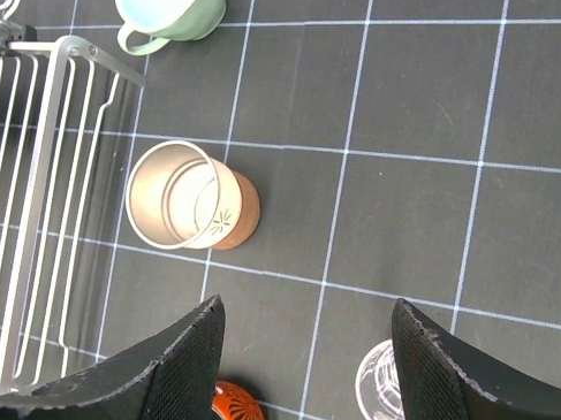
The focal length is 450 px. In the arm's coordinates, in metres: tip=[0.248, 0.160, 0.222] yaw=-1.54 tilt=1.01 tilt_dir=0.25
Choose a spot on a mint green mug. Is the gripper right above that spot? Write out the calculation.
Mint green mug: pixel (181, 9)
Spot straight below the gripper: (402, 302)
Offset right in the image ≈ -0.157 m
Offset up in the image ≈ 0.228 m
Image right, in the arm's axes = (cos(yaw), sin(yaw)) = (cos(-1.54), sin(-1.54)) = (0.031, -1.000)
Image up, in the arm's axes = (-sin(yaw), cos(yaw)) = (1.000, 0.031)
Move = offset right * image right + offset up * image up = -0.157 * (0.031, -1.000) + 0.228 * (1.000, 0.031) = (0.223, 0.164) m
New position = tip + move = (0.248, 0.160) + (0.223, 0.164) = (0.471, 0.324) m
Length of the move = sqrt(0.223^2 + 0.164^2) = 0.277 m
Lined up (within 0.02 m)? 0.277 >= 0.02, so no
